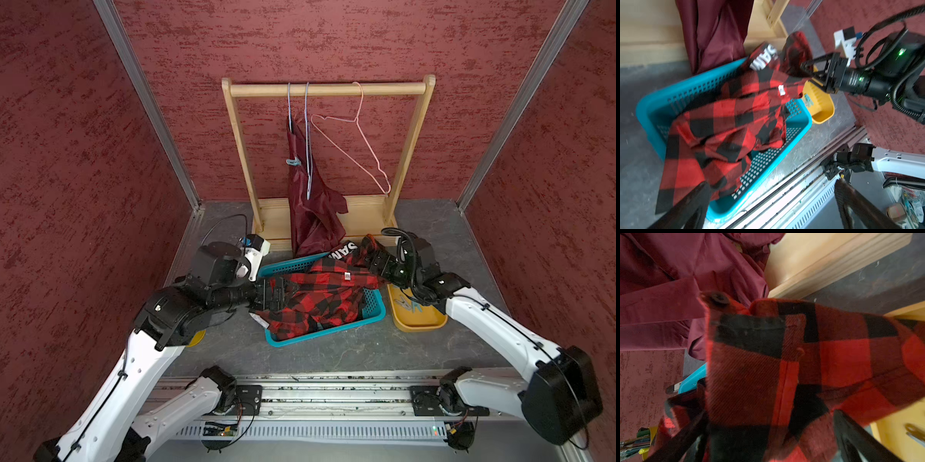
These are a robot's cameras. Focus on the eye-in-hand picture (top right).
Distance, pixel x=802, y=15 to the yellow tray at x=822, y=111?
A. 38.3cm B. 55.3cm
B

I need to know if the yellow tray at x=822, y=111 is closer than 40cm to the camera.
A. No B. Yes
A

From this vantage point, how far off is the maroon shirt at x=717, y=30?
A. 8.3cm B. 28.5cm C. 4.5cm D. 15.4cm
B

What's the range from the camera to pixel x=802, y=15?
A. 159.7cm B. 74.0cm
B

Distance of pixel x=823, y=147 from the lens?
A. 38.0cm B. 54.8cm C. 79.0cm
B

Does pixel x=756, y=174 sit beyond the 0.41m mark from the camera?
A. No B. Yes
A

